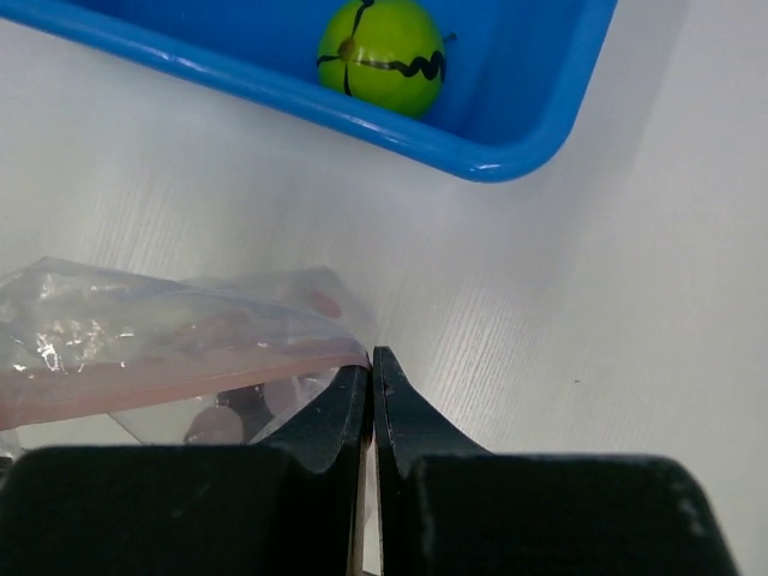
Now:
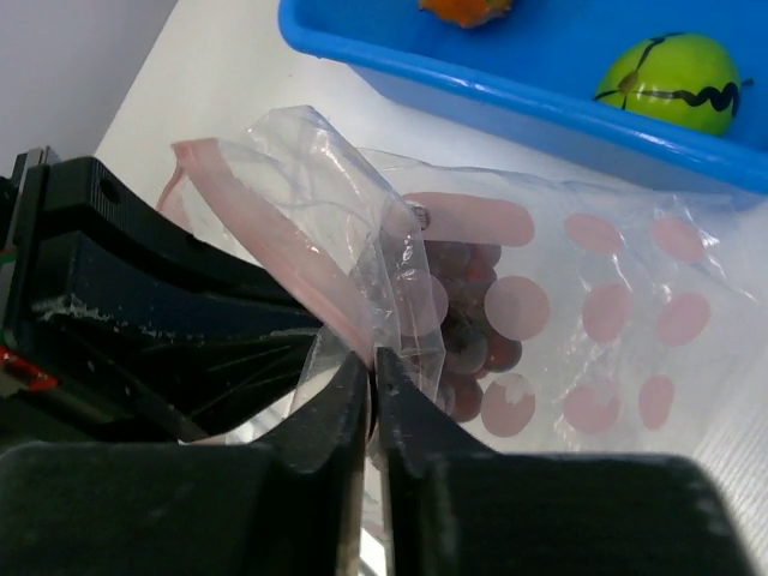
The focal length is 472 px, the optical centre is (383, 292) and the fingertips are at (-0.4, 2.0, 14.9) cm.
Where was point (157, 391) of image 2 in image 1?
out of view
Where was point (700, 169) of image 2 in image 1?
[420, 158]
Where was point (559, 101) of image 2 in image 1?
[276, 83]
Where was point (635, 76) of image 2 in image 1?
[352, 43]
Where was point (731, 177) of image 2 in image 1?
[451, 167]
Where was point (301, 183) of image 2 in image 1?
out of view
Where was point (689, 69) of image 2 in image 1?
[399, 37]
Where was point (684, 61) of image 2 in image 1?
[394, 29]
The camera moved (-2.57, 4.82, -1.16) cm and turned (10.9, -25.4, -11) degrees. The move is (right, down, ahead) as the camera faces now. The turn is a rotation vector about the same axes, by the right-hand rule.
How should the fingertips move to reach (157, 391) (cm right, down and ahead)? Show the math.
Same point in image 1: out of view, so can't triangulate
Depth ≈ 14.1 cm
Right of the camera = (x − centre x) × depth ÷ focal length = (157 − 383) × 14.1 ÷ 472 = -6.8 cm
Down from the camera = (y − centre y) × depth ÷ focal length = (391 − 292) × 14.1 ÷ 472 = 3.0 cm
Offset = (right, down, depth) − fingertips = (-6.8, 3.0, 14.1) − (-0.4, 2.0, 14.9) = (-6.4, 1.0, -0.8) cm
Between the fingers? no
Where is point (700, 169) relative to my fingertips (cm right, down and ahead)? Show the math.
Same point in image 1: (420, 158)
Lens distortion: small
With the camera's turn undone = (420, 158) rotated by (-10.9, 25.4, 11) degrees = (668, 271)
Parallax in y = 271 − 169 = 102 px
Pixels from centre = 271 − 292 = -21 px
Depth = (focal length × move down − pixels from centre × move ahead) ÷ parallax = (472 × 4.82 − (-21) × (-1.16)) ÷ 102 = (2275.04 − 24.36) ÷ 102 = 2250.68 ÷ 102 = 22.1 cm
Right of the camera ≈ 15.0 cm
Down from the camera ≈ -5.8 cm
Offset = (right, down, depth) − fingertips = (15.0, -5.8, 22.1) − (-0.4, 2.0, 14.9) = (15.4, -7.8, 7.2) cm
Between the fingers? no
